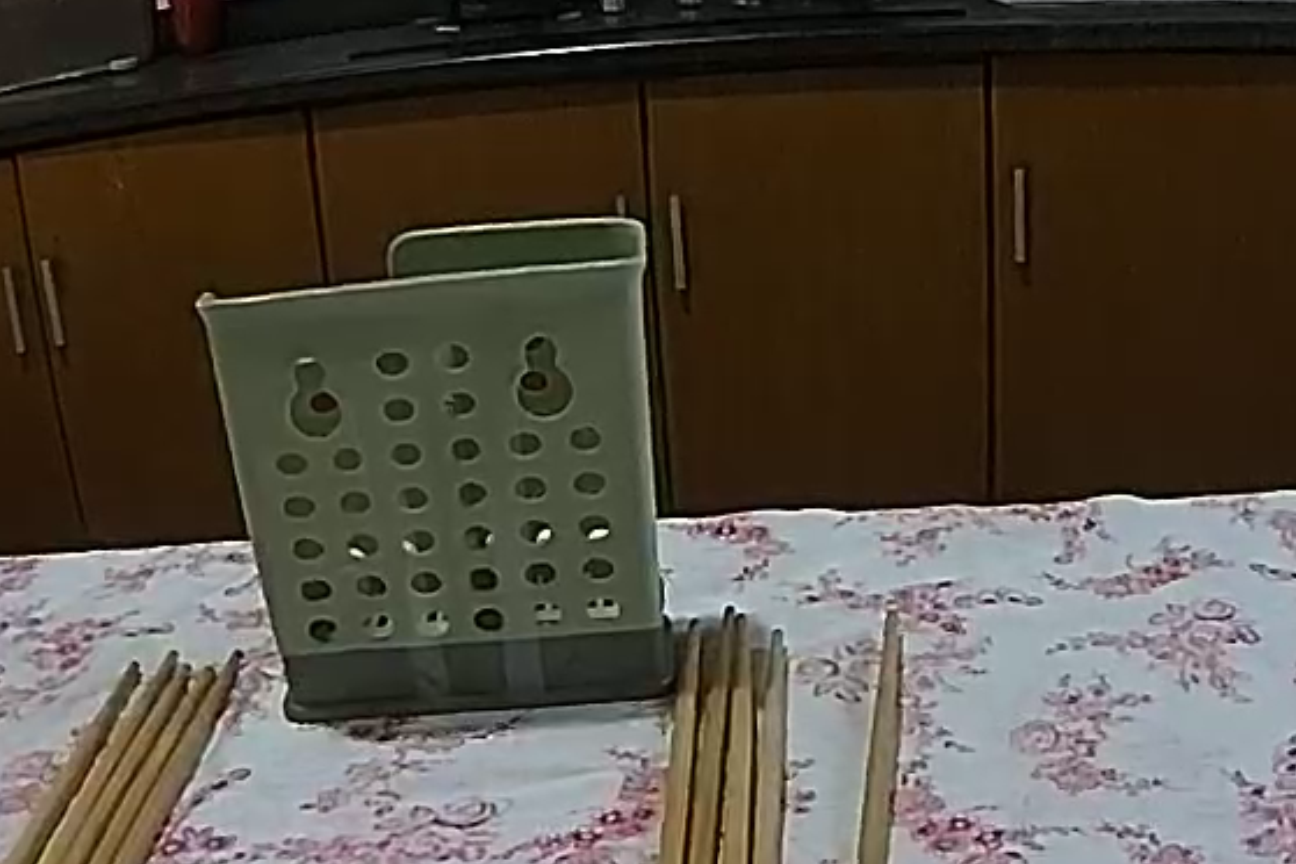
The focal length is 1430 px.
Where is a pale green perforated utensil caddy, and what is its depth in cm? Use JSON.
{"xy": [435, 437], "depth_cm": 41.8}
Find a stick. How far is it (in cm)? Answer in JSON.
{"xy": [888, 700], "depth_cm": 44.6}
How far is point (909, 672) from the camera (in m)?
0.469
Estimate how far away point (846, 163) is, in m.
1.540
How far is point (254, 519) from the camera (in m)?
0.428
